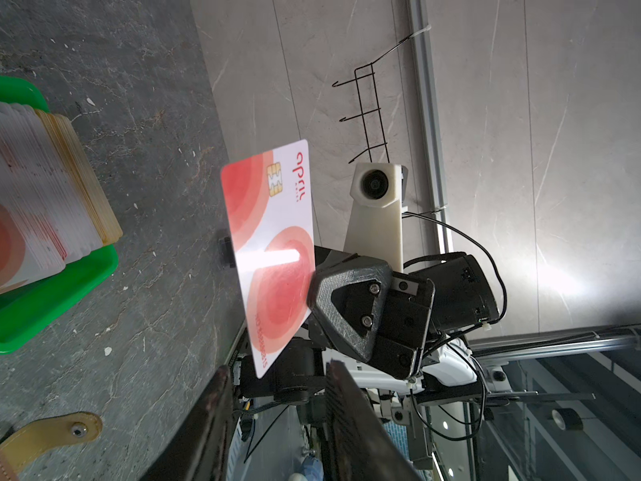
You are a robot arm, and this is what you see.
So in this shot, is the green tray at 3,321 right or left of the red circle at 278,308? left
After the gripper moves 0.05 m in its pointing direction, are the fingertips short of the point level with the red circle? no
